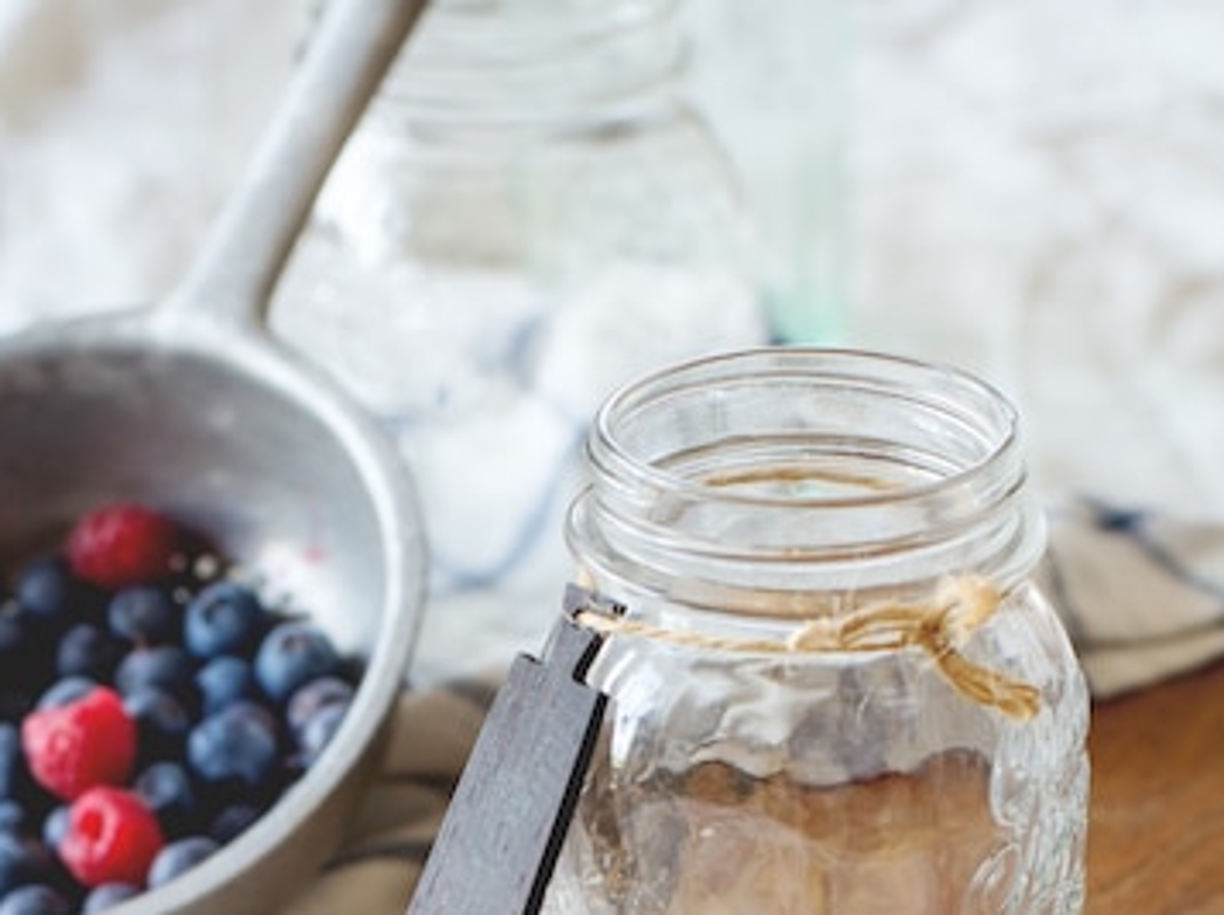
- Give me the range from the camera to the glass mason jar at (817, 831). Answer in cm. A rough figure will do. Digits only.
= 66
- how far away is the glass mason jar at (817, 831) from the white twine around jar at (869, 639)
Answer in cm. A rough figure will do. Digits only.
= 4
